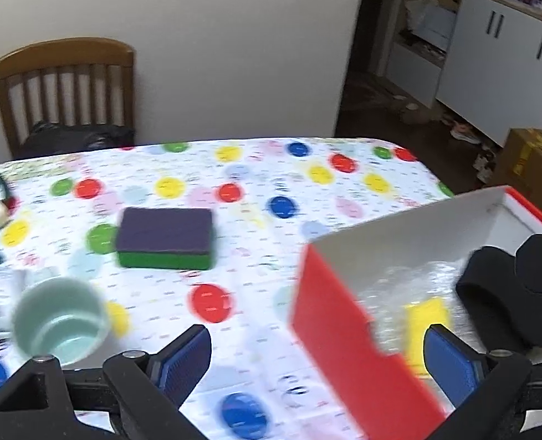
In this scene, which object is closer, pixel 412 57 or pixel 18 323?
pixel 18 323

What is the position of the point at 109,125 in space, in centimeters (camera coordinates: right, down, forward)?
(-45.4, -26.1, 107.6)

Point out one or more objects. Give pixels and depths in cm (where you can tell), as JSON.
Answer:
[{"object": "pale green cup", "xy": [59, 325], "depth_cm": 30.8}, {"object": "purple-and-green sponge", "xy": [165, 237], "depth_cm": 41.0}, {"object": "bubble wrap", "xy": [410, 284], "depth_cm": 41.8}, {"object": "spotted tablecloth", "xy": [255, 195], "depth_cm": 52.1}, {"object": "red-and-white box", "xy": [349, 339], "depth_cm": 27.6}, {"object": "folded yellow cloth", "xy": [424, 325]}]

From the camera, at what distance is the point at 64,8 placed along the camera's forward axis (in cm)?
91.4

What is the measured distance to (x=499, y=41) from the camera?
1.859 meters

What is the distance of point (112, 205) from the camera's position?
48.1 centimetres

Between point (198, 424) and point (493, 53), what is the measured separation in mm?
2334

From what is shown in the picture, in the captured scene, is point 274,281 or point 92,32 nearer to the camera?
point 274,281

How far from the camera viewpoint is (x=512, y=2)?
180.7cm

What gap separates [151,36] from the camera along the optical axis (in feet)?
3.473

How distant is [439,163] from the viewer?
6.984ft

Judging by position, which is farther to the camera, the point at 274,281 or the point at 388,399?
the point at 274,281

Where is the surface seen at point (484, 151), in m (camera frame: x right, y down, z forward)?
(1.211, -0.400, 2.129)

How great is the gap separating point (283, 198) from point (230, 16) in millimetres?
816

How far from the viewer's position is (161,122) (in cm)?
123.5

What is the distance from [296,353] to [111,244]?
0.759 feet

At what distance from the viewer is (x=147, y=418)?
66 mm

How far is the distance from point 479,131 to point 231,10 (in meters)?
1.811
